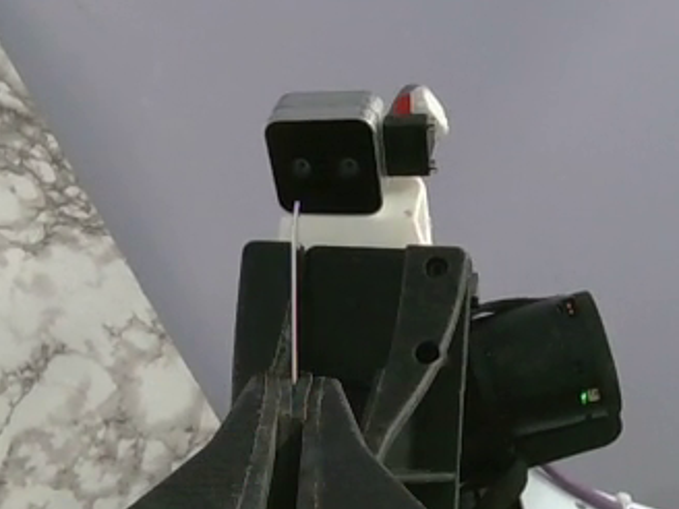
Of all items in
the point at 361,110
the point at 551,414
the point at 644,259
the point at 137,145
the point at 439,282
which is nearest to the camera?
the point at 439,282

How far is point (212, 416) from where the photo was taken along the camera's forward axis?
2.521 ft

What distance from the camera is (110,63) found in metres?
0.742

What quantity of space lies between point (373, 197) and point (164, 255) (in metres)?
0.507

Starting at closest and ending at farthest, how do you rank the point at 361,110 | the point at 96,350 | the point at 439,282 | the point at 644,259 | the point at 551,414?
the point at 439,282
the point at 361,110
the point at 551,414
the point at 96,350
the point at 644,259

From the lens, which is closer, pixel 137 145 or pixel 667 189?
pixel 667 189

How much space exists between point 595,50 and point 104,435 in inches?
19.48

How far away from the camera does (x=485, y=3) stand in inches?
26.60

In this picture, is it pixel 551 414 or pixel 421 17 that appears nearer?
pixel 551 414

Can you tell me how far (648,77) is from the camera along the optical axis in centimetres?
66.8

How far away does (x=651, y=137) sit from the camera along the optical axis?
679mm

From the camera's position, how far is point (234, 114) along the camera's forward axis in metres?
0.734

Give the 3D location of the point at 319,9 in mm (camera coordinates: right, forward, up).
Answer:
(-17, 700, 208)

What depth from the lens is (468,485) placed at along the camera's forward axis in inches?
14.28

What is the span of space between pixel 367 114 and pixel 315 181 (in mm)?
33

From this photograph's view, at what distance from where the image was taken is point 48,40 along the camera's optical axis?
74.6cm

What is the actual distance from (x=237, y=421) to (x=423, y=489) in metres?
0.149

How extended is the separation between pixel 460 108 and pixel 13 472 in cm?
45.0

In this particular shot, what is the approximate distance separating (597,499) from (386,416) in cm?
24.2

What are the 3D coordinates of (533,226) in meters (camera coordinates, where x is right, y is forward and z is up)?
(0.169, 0.714, 0.024)

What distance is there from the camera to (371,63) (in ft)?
2.307

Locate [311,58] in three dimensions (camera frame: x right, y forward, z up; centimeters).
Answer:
(-2.4, 71.1, 16.9)

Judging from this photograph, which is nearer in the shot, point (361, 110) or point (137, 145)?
point (361, 110)
